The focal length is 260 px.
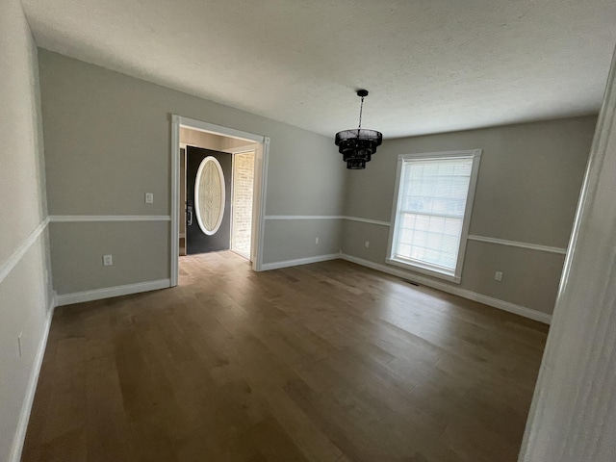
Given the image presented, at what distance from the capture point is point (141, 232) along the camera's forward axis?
9.96 ft

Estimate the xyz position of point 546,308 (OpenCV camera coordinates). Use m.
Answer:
(2.85, 0.93, 3.10)

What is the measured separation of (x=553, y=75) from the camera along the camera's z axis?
206cm

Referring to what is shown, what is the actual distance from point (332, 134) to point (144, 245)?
340 cm

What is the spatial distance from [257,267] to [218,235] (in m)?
1.61

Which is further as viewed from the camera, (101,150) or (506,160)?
(506,160)

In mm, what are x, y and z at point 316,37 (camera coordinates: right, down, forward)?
(58, -1379, 1841)

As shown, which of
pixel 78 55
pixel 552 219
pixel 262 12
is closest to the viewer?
pixel 262 12

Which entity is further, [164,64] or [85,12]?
[164,64]

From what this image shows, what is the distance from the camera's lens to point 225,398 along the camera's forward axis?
1655mm

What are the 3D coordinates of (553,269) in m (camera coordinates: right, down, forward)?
(2.90, 0.46, 3.05)

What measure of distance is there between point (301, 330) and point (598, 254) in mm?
2388

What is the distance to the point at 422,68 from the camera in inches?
84.6

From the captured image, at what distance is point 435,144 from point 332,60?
8.59ft

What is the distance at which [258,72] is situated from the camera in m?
2.42

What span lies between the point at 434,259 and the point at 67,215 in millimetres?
4750

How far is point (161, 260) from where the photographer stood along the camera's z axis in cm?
322

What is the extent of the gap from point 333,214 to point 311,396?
3806 mm

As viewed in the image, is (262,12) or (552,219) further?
(552,219)

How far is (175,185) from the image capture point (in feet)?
10.3

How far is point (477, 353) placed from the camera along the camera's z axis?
2348mm

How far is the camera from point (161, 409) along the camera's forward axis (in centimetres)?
155

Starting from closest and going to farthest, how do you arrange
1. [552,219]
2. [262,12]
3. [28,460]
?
1. [28,460]
2. [262,12]
3. [552,219]
